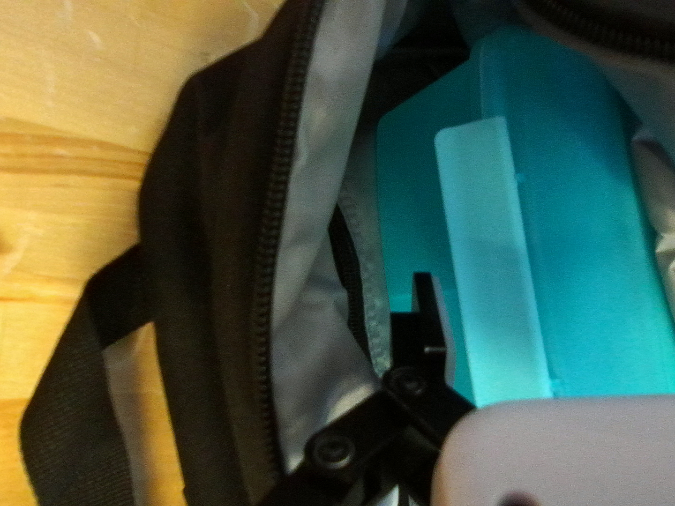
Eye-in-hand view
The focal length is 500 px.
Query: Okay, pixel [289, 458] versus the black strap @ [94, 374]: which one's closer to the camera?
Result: pixel [289, 458]
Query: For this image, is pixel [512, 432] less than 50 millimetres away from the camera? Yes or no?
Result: no
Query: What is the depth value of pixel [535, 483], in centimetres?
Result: 6.6 centimetres
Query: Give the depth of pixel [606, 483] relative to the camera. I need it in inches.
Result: 2.5 inches
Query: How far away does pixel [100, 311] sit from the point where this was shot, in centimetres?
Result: 16.2 centimetres
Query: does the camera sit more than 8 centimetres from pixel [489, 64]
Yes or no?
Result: yes
